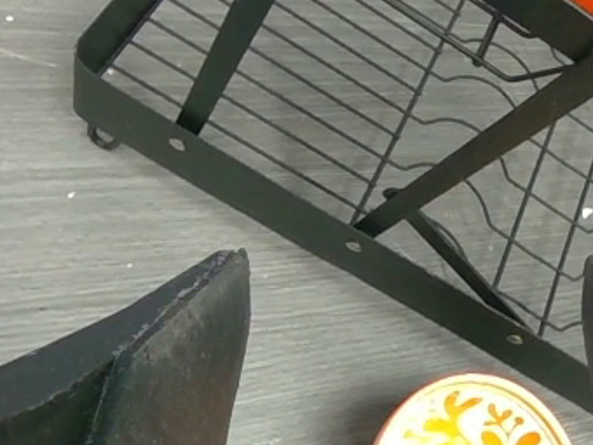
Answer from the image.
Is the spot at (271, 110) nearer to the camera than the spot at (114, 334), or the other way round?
the spot at (114, 334)
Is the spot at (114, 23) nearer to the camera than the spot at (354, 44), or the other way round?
the spot at (114, 23)
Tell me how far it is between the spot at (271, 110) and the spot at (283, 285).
9.6 centimetres
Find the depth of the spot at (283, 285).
41.3 centimetres
